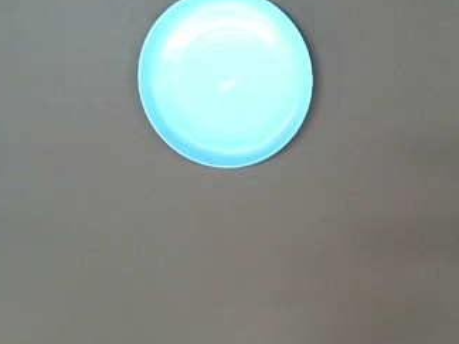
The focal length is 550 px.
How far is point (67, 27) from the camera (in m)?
0.592
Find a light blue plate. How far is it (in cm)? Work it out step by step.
Pixel: (225, 67)
Endpoints: (139, 78), (312, 78)
Size in pixels = 312 - 139 = 173 px
True size ≈ 18.5 cm
Distance = focal length * true size / size in pixels = 550 * 18.5 / 173 = 58.8 cm
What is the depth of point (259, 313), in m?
0.653
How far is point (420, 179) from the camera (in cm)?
60.8
